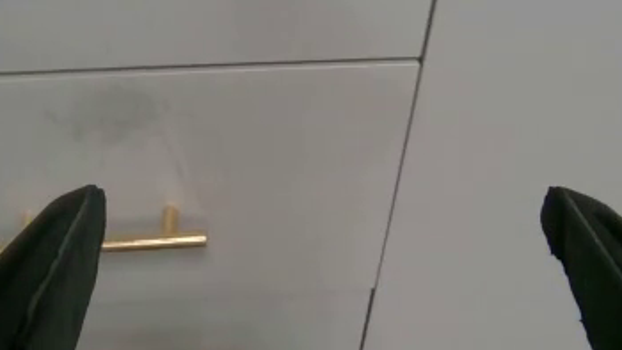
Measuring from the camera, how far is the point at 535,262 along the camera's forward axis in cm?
55.4

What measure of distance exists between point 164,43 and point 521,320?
1.588 ft

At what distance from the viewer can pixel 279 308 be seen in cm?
57.1

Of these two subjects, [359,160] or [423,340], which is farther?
[423,340]

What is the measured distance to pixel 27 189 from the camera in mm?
404

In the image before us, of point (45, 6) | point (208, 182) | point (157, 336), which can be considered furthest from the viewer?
point (157, 336)

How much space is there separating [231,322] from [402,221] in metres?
0.213

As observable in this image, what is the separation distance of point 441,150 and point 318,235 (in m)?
0.127

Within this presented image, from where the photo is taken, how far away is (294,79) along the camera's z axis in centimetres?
36.6

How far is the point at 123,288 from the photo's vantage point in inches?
20.31

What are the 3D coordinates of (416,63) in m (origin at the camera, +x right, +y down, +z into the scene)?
(0.065, -0.069, 0.372)

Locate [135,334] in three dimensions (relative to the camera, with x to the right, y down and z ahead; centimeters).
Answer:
(-18.2, 16.6, 58.4)

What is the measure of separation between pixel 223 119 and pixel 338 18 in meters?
0.100

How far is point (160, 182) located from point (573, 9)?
29.0 centimetres

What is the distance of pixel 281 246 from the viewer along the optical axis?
49.6 centimetres

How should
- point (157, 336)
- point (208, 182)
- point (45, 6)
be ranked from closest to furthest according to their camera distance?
1. point (45, 6)
2. point (208, 182)
3. point (157, 336)

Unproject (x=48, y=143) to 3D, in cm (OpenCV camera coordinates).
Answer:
(-17.2, -2.1, 37.5)

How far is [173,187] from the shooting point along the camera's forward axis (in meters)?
0.423

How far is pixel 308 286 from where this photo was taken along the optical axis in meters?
0.546

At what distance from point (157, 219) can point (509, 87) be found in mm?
273

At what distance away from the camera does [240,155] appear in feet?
1.342

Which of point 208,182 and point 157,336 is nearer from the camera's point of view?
point 208,182

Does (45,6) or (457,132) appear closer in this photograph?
(45,6)
